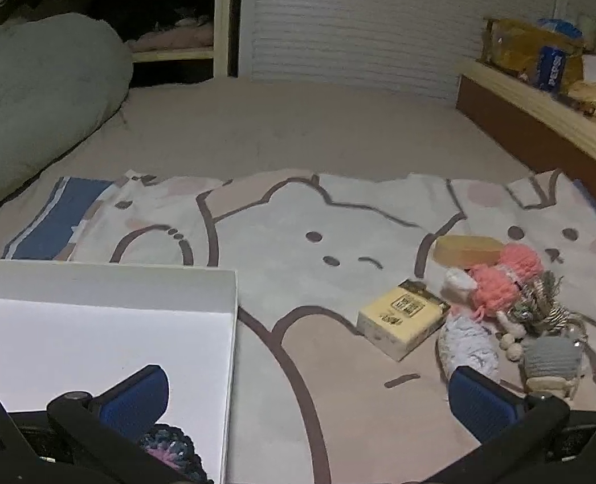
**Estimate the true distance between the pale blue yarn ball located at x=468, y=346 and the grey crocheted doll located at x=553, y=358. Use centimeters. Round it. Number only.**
8

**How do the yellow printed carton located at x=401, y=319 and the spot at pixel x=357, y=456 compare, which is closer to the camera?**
spot at pixel x=357, y=456

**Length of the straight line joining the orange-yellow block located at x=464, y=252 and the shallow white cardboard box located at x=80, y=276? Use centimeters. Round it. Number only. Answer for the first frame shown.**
40

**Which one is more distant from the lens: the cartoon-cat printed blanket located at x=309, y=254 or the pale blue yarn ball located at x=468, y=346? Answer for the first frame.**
cartoon-cat printed blanket

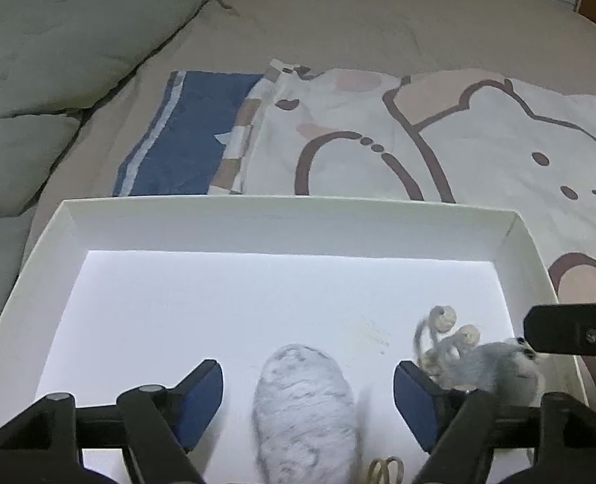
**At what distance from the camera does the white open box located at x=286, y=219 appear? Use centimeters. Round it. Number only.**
27

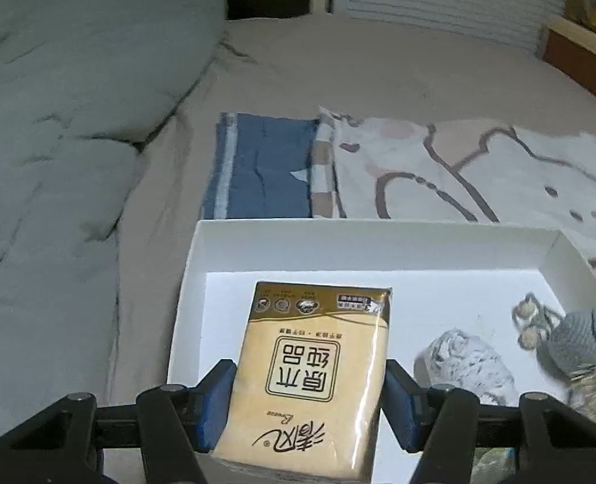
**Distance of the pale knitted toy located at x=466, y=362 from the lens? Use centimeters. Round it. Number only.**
23

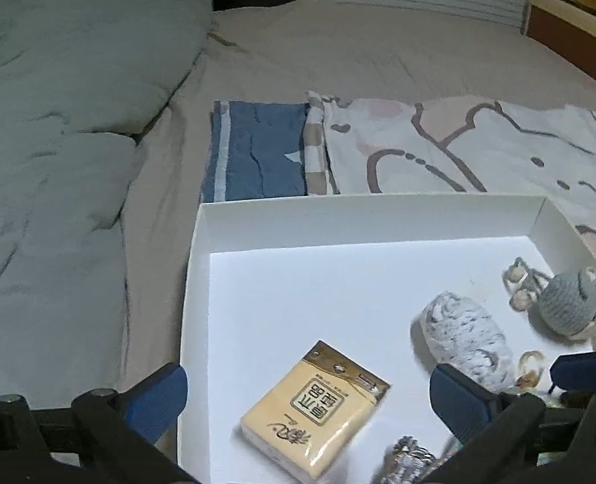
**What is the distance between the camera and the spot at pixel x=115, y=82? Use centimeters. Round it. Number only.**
43

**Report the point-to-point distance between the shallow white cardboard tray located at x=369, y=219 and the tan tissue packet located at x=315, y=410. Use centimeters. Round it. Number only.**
17

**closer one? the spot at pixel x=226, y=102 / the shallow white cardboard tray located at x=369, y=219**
shallow white cardboard tray located at x=369, y=219

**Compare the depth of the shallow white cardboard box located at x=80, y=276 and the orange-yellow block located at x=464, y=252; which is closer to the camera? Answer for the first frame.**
shallow white cardboard box

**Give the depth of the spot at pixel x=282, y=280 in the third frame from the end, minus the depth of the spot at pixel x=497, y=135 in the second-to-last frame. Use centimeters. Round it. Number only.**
-26

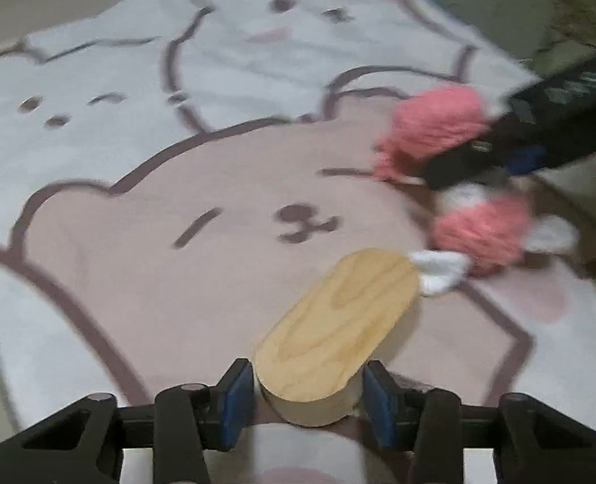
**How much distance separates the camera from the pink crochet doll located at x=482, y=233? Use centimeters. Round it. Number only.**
19

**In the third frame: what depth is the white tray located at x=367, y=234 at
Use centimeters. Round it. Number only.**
32

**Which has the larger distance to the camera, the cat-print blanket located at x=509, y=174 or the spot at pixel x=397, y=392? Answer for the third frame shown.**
cat-print blanket located at x=509, y=174

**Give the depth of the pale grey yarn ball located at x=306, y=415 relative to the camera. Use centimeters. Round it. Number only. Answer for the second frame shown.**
18

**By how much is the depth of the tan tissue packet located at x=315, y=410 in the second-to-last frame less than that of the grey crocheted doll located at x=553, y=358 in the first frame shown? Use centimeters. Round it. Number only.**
8

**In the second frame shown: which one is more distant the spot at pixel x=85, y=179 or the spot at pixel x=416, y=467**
spot at pixel x=85, y=179

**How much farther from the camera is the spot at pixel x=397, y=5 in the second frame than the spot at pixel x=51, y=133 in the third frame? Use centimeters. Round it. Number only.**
36

